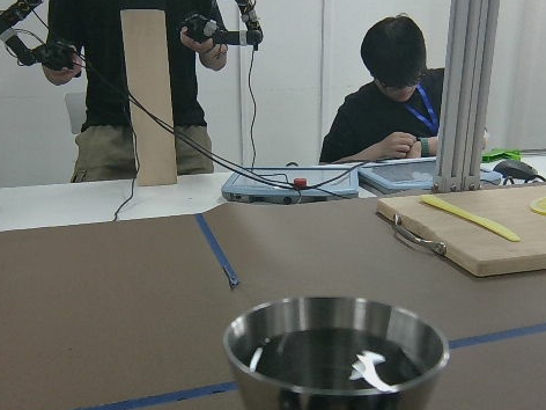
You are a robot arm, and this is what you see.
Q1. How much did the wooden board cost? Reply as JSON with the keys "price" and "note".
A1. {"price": null, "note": "The photo doesn't show what the board cost, so I can't tell."}

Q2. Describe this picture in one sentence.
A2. A shiny metal bowl sits on a brown-covered table with strips of blue tape and a wooden board, while two people in dark shirts are behind it, one standing and one looking down.

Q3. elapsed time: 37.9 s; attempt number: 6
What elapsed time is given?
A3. The elapsed time given is 37.9 s.

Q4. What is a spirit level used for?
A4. A spirit level is used to check whether a surface is perfectly horizontal or vertical.

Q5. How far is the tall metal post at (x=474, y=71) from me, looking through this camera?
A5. approx. 0.765 m

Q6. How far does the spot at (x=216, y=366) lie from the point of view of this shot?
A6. approx. 0.383 m

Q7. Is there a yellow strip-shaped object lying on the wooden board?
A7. Yes, there is.

